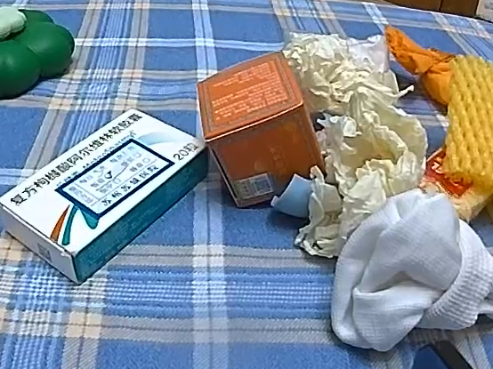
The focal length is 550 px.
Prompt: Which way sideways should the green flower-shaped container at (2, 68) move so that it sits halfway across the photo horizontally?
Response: right

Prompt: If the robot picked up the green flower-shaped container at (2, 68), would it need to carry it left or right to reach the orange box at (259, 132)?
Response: right

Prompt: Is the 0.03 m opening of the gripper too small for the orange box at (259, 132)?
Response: yes

